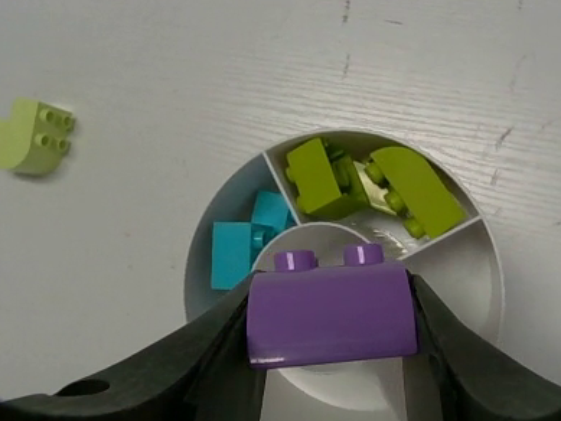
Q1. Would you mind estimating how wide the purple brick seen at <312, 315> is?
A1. It's about 0.8 inches across.

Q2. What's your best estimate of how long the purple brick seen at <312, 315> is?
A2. Roughly 1.3 inches.

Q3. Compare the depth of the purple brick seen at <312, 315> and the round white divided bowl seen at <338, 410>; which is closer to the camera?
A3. The nearer one is the purple brick.

